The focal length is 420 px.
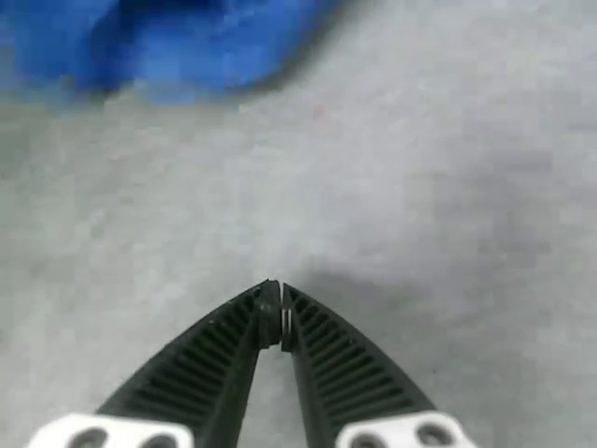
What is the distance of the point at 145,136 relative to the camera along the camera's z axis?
6.04 inches

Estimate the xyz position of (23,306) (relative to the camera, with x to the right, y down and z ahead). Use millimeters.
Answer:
(-95, 28, 142)

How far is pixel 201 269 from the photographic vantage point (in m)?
0.149

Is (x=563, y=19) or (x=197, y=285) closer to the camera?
(x=197, y=285)

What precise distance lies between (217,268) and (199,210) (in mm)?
22

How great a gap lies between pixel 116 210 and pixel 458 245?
0.126 meters

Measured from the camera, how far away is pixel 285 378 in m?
0.147

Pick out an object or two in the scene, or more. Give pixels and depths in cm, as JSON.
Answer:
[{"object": "blue shirt", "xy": [168, 46], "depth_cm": 15.3}]

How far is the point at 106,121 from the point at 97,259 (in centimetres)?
5.0

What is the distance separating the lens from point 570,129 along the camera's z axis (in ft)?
0.559

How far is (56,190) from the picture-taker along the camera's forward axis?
148mm

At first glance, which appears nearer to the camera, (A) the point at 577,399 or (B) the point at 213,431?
(B) the point at 213,431

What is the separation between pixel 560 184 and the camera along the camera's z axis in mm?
167

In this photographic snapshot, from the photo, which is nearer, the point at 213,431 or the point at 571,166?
the point at 213,431

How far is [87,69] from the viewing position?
0.490 ft

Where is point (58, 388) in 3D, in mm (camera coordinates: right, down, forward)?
(-82, 54, 139)

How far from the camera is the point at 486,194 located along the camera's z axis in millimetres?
164

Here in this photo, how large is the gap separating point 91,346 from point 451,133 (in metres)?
0.152
